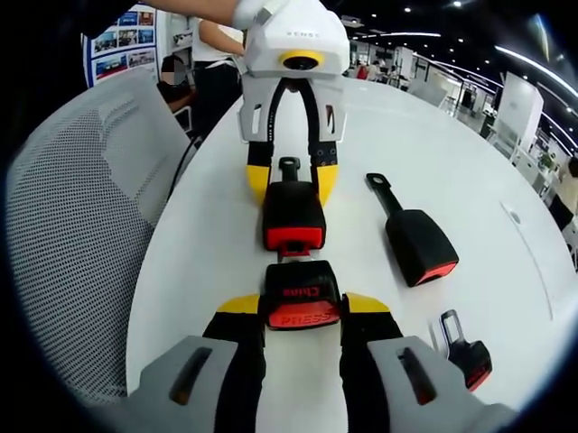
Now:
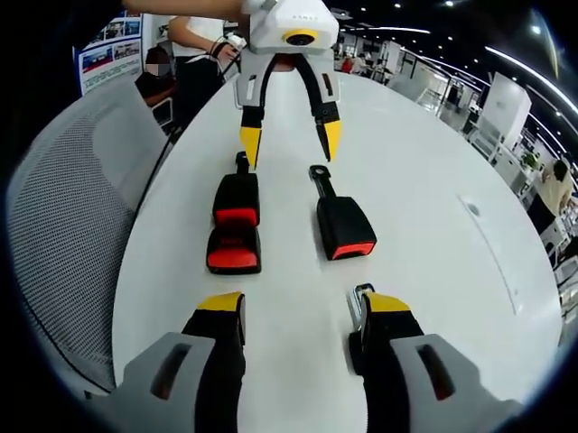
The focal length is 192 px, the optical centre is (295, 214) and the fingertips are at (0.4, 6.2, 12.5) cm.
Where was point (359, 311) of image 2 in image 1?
[445, 341]
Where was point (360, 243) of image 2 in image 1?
[445, 264]
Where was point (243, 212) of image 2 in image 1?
[305, 231]
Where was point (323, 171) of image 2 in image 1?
[382, 181]
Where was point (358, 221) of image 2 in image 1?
[438, 239]
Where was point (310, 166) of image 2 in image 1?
[366, 174]
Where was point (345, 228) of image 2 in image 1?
[427, 248]
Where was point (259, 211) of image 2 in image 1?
[325, 230]
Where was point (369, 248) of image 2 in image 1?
[450, 269]
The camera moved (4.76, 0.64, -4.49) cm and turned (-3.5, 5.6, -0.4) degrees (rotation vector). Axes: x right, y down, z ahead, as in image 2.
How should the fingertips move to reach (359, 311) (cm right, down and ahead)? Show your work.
Same point in image 1: (445, 341)
Lens distortion: too large to triangulate
Depth ≈ 16.1 cm
Right of the camera ≈ 6.1 cm
Down from the camera ≈ 9.3 cm
From the fingertips = (right, down, depth) - fingertips = (6.1, 9.3, 16.1) - (0.4, 6.2, 12.5) = (5.7, 3.1, 3.6) cm
Between the fingers? no
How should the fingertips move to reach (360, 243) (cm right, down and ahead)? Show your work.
Same point in image 1: (445, 264)
Lens distortion: too large to triangulate
Depth ≈ 18.1 cm
Right of the camera ≈ 6.4 cm
Down from the camera ≈ 2.8 cm
From the fingertips = (right, down, depth) - fingertips = (6.4, 2.8, 18.1) - (0.4, 6.2, 12.5) = (6.0, -3.4, 5.6) cm
Between the fingers? no
